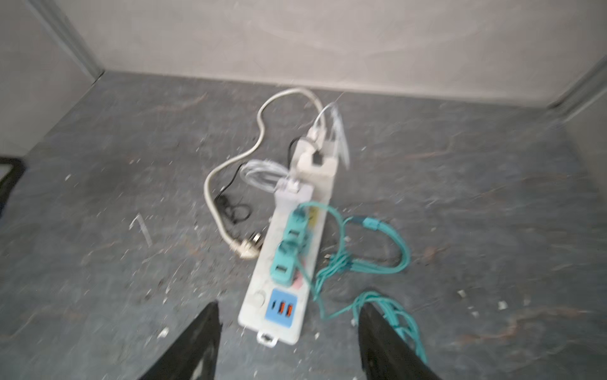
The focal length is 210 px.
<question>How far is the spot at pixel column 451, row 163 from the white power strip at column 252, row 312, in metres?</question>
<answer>~0.412 m</answer>
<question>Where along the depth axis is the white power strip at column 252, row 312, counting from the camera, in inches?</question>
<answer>~10.5 in</answer>
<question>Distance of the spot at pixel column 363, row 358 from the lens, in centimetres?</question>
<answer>~8.9 cm</answer>
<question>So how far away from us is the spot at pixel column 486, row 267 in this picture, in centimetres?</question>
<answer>~30.3 cm</answer>
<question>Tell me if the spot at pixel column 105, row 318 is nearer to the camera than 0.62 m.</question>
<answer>Yes</answer>
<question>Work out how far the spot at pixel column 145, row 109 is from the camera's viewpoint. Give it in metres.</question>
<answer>~0.513 m</answer>
